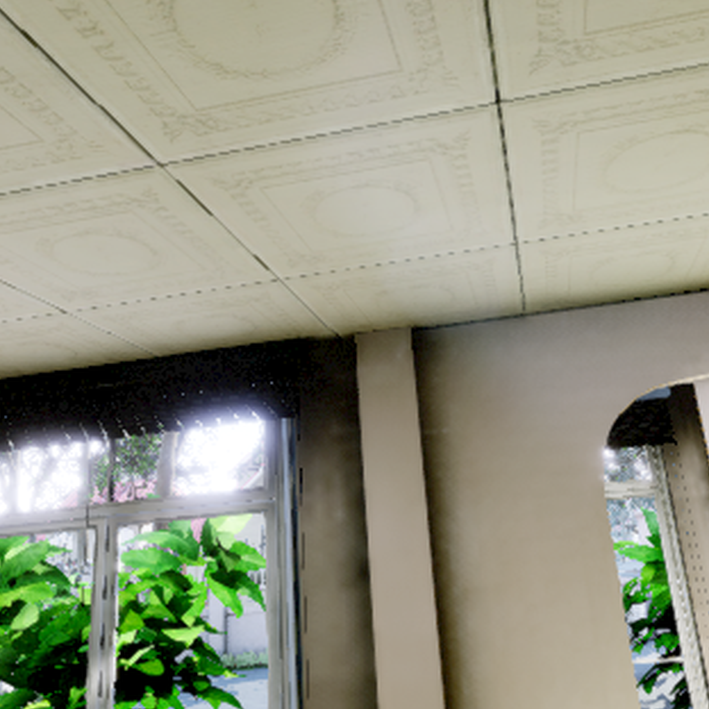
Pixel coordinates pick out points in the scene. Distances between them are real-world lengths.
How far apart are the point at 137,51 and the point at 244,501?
2691 mm

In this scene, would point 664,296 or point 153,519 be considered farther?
point 153,519

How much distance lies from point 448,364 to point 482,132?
1.85m

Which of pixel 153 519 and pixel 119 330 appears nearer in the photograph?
pixel 119 330

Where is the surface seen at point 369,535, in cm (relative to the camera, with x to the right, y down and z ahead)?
(9, 87, 361)

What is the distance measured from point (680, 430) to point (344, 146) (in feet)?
14.0

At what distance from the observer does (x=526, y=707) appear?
331 centimetres

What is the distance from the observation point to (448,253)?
9.60ft

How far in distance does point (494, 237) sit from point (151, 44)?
154 centimetres

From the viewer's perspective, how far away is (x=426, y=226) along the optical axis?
2658 mm

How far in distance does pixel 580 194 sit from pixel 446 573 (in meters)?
1.96

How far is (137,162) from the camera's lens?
2141 mm

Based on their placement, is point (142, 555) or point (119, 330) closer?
point (119, 330)

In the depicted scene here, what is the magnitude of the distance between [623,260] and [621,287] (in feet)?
1.22

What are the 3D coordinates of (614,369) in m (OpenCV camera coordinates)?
(1.30, 0.06, 3.55)

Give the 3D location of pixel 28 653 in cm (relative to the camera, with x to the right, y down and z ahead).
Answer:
(-209, 191, 498)

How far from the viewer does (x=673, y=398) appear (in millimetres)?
5417

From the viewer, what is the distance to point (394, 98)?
1.89 metres

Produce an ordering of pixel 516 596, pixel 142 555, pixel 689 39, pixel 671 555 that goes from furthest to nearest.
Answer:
pixel 142 555
pixel 671 555
pixel 516 596
pixel 689 39

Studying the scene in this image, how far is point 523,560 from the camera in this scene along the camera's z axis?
11.3 ft

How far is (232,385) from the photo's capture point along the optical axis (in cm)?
403

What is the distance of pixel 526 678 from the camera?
3.34 meters

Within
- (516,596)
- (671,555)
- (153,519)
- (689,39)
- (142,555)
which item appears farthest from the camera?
(142,555)
